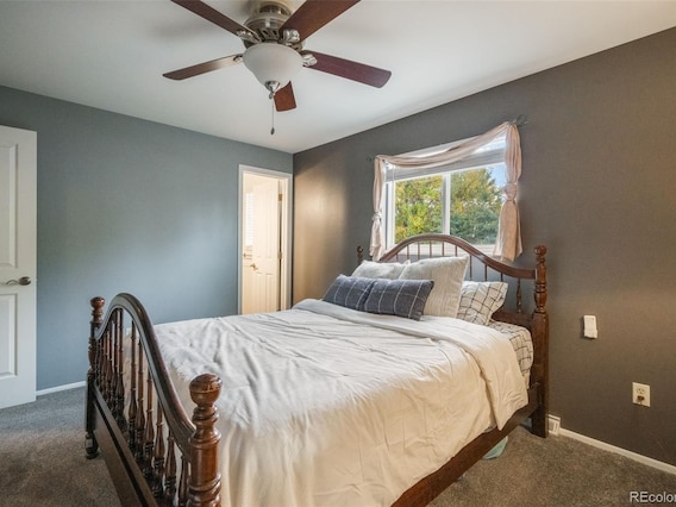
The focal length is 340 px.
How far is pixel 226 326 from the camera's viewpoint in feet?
7.21

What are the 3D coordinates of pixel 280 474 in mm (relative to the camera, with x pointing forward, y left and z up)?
(955, 162, -615)

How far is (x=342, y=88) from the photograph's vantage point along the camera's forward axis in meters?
2.74

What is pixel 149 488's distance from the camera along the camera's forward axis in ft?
3.56

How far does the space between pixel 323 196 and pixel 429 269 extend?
199cm

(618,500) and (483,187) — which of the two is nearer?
(618,500)

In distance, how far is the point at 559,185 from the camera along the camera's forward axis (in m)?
2.40

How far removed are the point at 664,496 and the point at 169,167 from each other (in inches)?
172

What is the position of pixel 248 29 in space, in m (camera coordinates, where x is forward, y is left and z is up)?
(1.61, 0.43, 1.06)

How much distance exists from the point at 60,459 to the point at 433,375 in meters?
2.17

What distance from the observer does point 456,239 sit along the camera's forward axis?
286 cm

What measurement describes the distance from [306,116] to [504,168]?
1.82m

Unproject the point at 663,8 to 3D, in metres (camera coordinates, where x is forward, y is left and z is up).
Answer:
(1.86, -1.70, 1.28)

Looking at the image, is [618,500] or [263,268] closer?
[618,500]

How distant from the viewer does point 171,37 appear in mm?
2052

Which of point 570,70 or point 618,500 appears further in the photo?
point 570,70

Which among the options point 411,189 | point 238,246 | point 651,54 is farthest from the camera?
point 238,246

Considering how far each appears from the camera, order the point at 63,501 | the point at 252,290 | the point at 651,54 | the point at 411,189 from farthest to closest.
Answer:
the point at 252,290 → the point at 411,189 → the point at 651,54 → the point at 63,501

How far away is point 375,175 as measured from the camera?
138 inches

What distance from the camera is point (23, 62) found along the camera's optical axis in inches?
90.7

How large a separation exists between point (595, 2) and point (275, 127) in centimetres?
267

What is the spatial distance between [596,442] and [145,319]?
271cm

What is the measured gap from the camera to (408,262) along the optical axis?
2.97m
